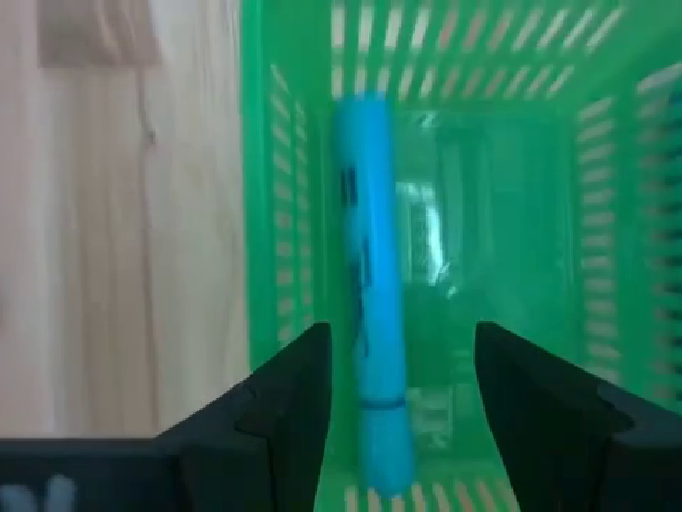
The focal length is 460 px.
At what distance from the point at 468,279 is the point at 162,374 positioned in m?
0.108

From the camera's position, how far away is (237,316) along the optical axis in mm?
156

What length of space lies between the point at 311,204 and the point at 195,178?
43 mm

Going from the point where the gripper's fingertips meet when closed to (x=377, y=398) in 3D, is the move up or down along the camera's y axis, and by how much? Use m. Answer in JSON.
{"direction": "down", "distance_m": 0.023}

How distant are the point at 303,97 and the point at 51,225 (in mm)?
95

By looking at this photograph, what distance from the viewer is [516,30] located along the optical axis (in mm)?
115

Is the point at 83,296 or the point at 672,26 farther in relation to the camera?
the point at 83,296

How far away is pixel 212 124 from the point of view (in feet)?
0.515

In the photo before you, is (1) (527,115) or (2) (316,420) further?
(1) (527,115)

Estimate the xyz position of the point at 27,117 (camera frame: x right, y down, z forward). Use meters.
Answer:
(-0.104, -0.046, 0.156)

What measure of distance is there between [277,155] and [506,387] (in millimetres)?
72

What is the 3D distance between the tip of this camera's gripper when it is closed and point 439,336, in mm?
52

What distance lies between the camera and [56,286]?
6.11 inches

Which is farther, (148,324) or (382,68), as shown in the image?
(148,324)

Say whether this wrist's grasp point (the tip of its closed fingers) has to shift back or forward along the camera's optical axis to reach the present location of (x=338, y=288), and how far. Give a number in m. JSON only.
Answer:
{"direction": "forward", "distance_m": 0.038}

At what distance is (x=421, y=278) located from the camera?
156mm

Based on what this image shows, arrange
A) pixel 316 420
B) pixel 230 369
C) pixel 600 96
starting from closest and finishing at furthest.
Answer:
pixel 316 420, pixel 600 96, pixel 230 369

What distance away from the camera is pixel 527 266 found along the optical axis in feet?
0.511

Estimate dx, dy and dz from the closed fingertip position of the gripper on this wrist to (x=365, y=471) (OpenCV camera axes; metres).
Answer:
(-0.007, 0.045, 0.028)

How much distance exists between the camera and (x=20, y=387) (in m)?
0.154

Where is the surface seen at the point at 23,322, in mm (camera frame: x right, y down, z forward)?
(-104, 22, 155)

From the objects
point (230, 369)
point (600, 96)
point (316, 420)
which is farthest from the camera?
point (230, 369)

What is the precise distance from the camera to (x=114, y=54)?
0.513ft

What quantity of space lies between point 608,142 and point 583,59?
2.7 cm

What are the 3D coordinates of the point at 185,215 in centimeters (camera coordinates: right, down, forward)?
(-5.2, -1.4, 15.6)

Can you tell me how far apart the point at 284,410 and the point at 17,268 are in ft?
0.439

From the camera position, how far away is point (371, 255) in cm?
13.4
